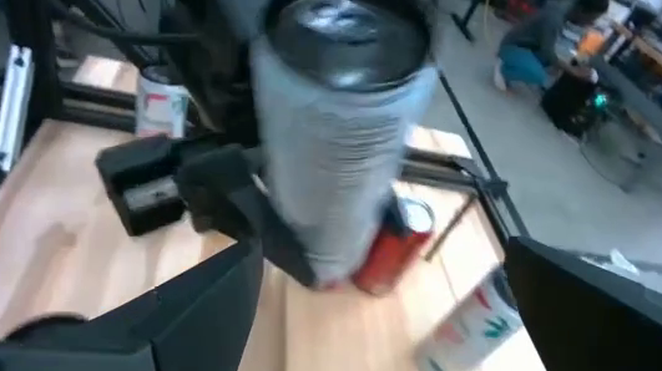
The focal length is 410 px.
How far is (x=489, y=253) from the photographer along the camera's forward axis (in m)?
0.669

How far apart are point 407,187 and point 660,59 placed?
317.0 cm

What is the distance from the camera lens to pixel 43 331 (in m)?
0.257

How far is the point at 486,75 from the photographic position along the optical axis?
12.136ft

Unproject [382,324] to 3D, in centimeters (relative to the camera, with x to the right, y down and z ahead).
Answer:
(5.9, 15.8, 45.9)

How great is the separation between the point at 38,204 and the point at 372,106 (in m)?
0.520

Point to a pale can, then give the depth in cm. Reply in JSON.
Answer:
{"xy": [465, 329], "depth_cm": 36.5}

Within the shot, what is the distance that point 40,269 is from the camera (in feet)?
1.448

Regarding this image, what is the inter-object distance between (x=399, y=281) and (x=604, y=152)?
3446 mm

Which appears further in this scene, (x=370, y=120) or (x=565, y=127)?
(x=565, y=127)

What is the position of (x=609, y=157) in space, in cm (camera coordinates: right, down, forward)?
(224.4, -22.7, 312.0)

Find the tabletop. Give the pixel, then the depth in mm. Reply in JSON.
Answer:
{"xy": [45, 228], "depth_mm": 476}

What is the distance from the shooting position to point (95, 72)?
0.701 meters

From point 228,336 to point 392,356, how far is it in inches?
15.43

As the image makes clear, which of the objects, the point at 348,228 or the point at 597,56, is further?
the point at 597,56

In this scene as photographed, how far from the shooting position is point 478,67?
375.2cm

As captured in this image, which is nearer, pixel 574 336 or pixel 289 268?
pixel 574 336

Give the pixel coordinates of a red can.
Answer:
(394, 248)

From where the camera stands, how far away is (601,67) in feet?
10.369

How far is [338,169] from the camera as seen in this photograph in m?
0.137
